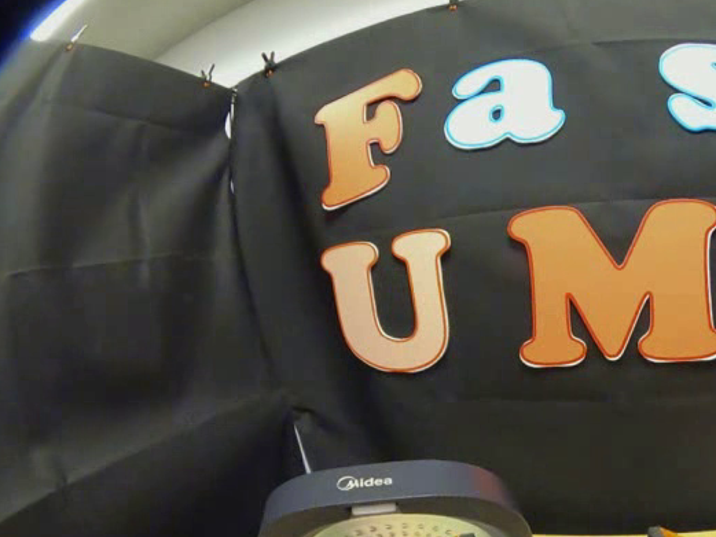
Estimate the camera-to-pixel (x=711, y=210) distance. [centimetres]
56.1 cm.
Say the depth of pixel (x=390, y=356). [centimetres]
93.5 cm.
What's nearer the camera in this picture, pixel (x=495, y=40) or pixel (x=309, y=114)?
Pixel (x=495, y=40).
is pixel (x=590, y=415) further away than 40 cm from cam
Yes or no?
Yes.
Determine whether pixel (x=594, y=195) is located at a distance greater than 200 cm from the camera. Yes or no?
No.
